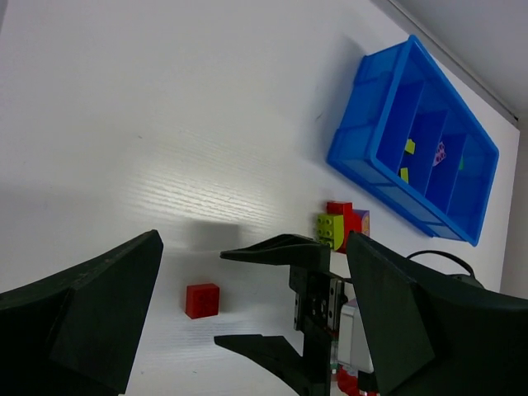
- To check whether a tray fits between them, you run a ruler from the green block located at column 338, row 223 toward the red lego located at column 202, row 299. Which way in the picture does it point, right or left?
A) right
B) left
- B
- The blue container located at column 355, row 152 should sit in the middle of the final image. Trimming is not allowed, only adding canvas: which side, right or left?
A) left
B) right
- B
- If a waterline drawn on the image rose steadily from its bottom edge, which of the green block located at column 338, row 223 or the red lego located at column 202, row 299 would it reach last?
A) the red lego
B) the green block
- B
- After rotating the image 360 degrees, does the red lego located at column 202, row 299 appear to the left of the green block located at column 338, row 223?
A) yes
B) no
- A
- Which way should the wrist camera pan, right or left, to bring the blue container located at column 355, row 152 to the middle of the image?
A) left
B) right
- B
